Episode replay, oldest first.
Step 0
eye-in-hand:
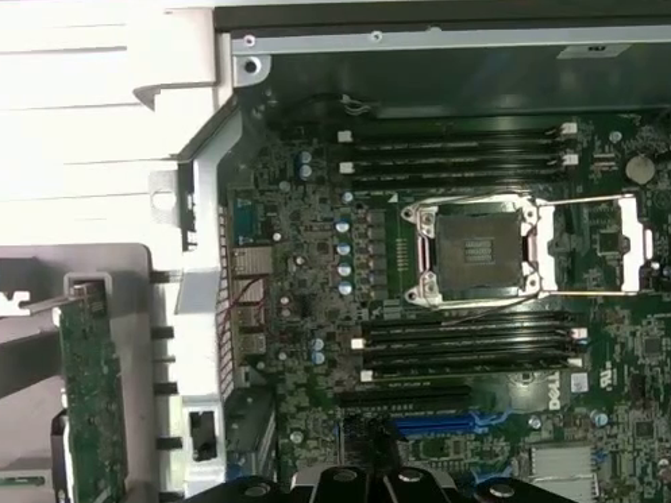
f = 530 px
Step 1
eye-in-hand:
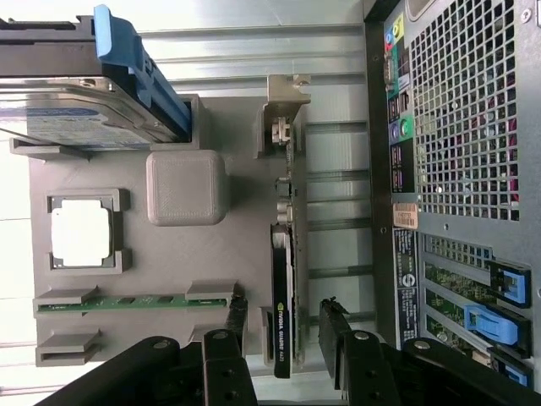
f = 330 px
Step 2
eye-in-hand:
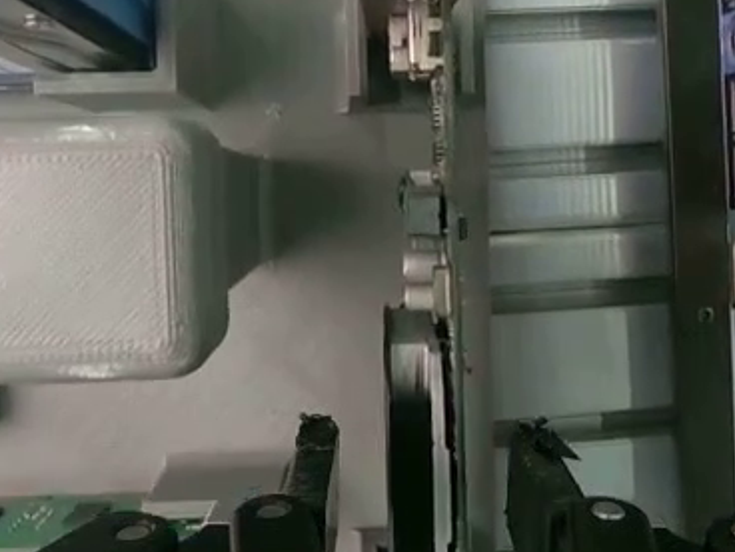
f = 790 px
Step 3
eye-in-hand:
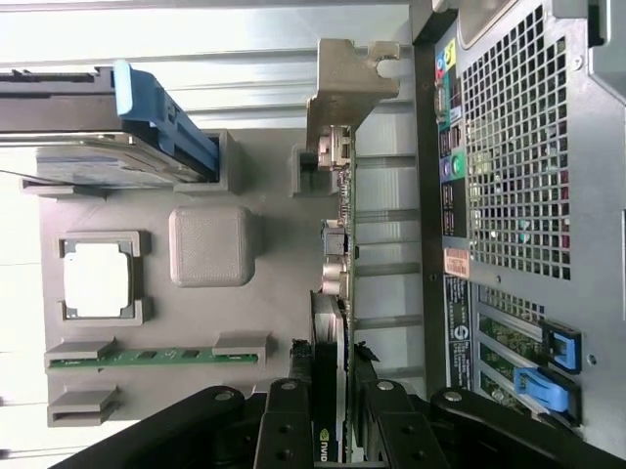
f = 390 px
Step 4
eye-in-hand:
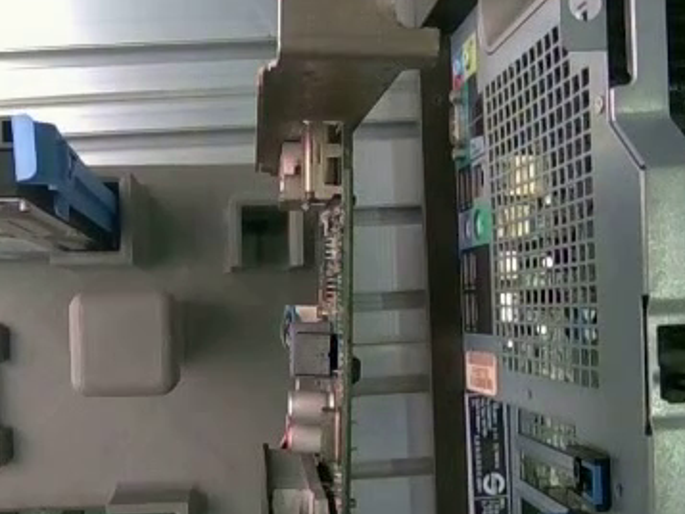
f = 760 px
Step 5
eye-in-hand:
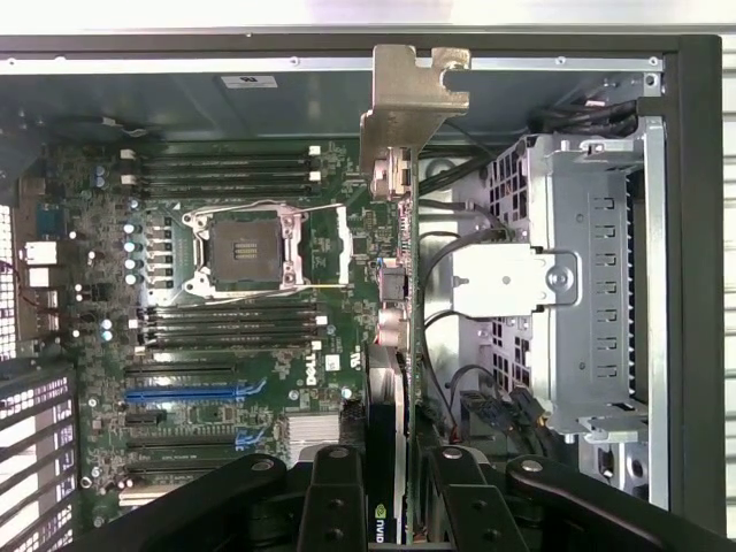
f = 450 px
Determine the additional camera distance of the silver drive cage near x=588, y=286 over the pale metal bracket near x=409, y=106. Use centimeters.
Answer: Just about 18.9 cm.
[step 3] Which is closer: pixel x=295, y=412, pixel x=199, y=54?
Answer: That's pixel x=295, y=412.
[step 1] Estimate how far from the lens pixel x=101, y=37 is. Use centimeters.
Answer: Pixel x=101, y=37 sits about 10.4 cm away.
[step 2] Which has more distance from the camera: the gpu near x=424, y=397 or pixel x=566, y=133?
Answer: It's pixel x=566, y=133.
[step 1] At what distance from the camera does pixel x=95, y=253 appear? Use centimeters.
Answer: Looks like 24.7 cm.
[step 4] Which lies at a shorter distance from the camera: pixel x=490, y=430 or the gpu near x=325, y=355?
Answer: It looks like the gpu near x=325, y=355 is nearer.
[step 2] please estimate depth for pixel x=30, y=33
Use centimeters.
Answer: That's 14.4 cm.
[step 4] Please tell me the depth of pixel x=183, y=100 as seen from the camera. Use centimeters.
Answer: It's 35.5 cm away.
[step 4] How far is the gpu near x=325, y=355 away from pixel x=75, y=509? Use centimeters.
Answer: Just about 23.1 cm.
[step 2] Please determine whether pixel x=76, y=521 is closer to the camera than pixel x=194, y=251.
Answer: no
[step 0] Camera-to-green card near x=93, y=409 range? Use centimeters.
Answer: About 31.6 cm from the camera.
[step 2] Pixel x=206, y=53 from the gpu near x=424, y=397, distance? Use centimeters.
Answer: It comes to 11.1 cm.
